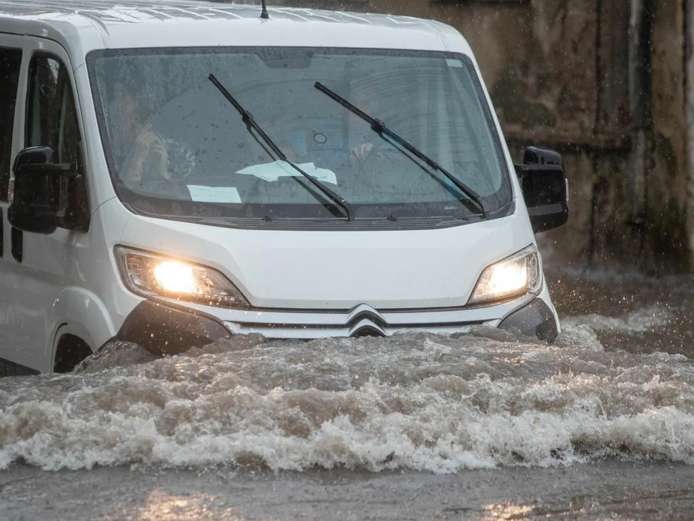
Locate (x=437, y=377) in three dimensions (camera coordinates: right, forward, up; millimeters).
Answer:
(335, 14739, -434)

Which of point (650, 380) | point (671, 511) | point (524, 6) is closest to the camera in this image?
point (671, 511)

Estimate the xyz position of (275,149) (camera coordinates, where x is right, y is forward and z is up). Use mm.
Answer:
(-285, 15944, 447)

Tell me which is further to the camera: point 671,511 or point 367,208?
point 367,208

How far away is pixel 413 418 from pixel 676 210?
19.2 m

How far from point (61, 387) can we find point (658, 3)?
1943 centimetres

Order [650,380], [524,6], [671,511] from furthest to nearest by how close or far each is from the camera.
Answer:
1. [524,6]
2. [650,380]
3. [671,511]

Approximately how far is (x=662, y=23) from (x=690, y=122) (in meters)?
0.89

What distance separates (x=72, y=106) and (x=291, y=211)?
1.11 metres

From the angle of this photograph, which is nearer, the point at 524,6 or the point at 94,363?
the point at 94,363

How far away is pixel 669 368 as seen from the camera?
16220mm

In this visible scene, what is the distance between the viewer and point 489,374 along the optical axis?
15.0 m

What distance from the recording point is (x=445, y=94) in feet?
55.8

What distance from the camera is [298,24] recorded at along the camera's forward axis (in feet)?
56.0

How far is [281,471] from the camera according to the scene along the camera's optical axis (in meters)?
13.8

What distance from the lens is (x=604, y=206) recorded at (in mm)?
34657

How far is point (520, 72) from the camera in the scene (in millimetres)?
35995

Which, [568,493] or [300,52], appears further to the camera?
[300,52]

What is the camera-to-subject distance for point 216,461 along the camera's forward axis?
1382 centimetres

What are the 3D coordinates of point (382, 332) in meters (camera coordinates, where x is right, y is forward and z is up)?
(0.13, 15.13, -0.27)

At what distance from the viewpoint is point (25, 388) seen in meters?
14.9

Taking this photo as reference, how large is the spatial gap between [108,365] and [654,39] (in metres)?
19.3

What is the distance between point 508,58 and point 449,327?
2085cm
